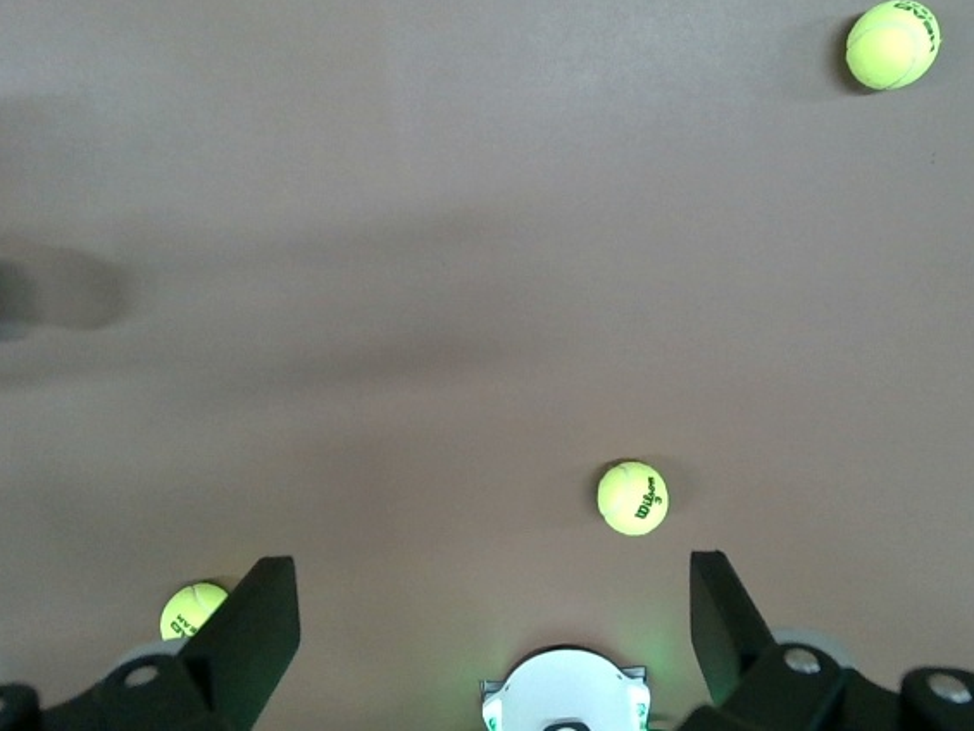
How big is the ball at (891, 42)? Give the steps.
Real size ≈ 6.6 cm
Endpoints: (864, 15), (922, 73)
Size in the image = √((922 − 864)² + (73 − 15)²) = 82 px
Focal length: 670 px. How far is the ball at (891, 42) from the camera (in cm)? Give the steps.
Distance from the camera = focal length × real size ÷ size in the image = 670 × 6.6 ÷ 82 = 53.9 cm
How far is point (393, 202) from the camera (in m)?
0.600
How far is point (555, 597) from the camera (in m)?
0.726
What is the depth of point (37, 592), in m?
0.716
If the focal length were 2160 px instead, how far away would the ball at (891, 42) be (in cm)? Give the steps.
Distance from the camera = focal length × real size ÷ size in the image = 2160 × 6.6 ÷ 82 = 173.9 cm
